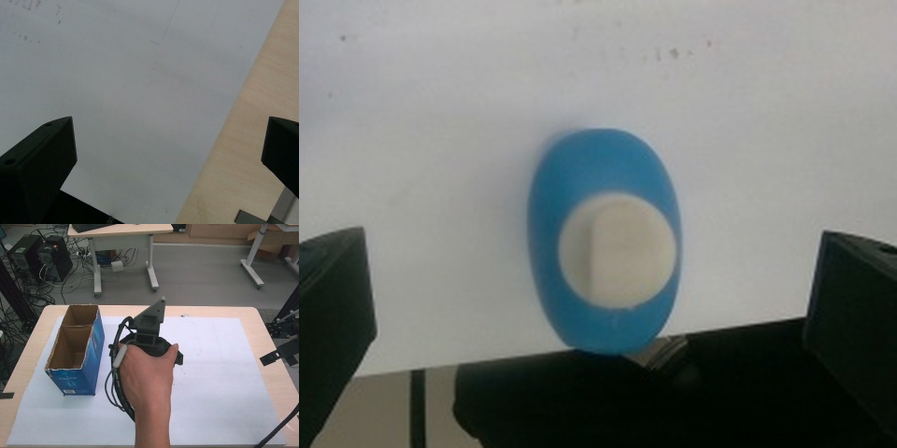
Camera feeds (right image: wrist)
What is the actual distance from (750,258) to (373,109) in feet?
0.849

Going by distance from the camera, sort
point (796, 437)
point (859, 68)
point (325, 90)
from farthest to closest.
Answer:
point (796, 437)
point (859, 68)
point (325, 90)

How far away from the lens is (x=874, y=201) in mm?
352

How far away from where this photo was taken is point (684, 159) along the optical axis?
324 mm

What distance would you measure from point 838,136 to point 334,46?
319 mm

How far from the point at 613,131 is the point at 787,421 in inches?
13.21

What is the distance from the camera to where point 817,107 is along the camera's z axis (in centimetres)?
33.2

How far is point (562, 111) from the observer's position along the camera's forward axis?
0.302m

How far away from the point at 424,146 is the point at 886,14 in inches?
11.68

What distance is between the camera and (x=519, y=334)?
1.056 feet

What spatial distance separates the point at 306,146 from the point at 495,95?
0.120 metres

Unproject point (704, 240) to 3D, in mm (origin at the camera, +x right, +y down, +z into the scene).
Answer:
(68, 10, 336)

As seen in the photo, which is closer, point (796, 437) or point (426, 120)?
point (426, 120)

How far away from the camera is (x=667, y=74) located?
12.19 inches

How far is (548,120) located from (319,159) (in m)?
0.144

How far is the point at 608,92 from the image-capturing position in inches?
12.00

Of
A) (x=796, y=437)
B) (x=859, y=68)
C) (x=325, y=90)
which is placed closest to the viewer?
(x=325, y=90)

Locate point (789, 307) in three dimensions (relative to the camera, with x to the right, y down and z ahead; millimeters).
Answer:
(128, 56, 356)

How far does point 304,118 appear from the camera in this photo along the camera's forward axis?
281 millimetres

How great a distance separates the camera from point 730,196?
0.334 meters

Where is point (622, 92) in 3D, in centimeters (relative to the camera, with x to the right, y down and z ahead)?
(1.4, -8.0, 30.7)

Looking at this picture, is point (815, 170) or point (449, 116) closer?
point (449, 116)
